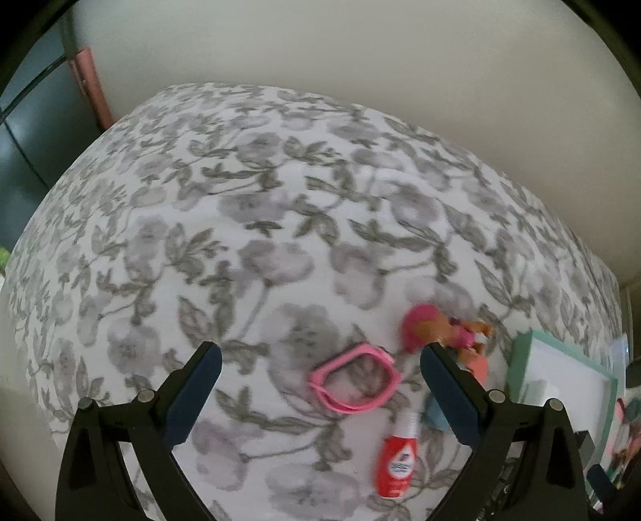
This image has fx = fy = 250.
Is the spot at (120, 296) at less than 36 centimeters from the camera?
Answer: Yes
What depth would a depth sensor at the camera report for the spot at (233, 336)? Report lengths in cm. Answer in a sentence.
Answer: The photo places the spot at (233, 336) at a depth of 18.9 centimeters.
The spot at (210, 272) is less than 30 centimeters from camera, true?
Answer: Yes
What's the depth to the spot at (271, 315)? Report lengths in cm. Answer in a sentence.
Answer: The photo places the spot at (271, 315) at a depth of 19.8 centimeters.
